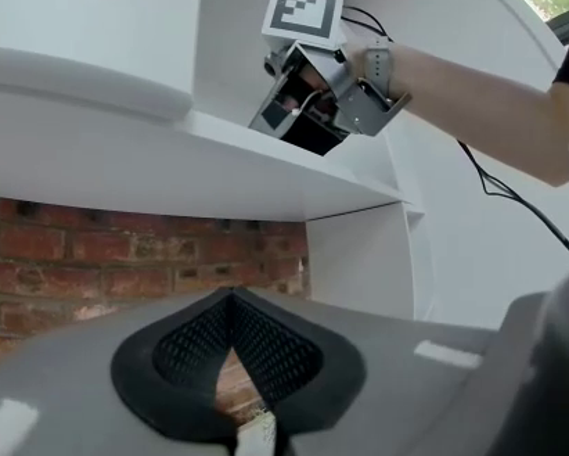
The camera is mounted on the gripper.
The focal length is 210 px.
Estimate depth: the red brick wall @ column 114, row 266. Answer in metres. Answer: 0.274 metres
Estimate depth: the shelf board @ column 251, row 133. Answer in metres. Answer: 0.111 metres
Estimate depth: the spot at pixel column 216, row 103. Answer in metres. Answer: 0.379 metres
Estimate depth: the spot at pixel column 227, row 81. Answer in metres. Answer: 0.391 metres
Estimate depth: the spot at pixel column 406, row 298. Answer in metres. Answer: 0.371 metres
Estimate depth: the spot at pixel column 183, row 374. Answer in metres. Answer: 0.070 metres
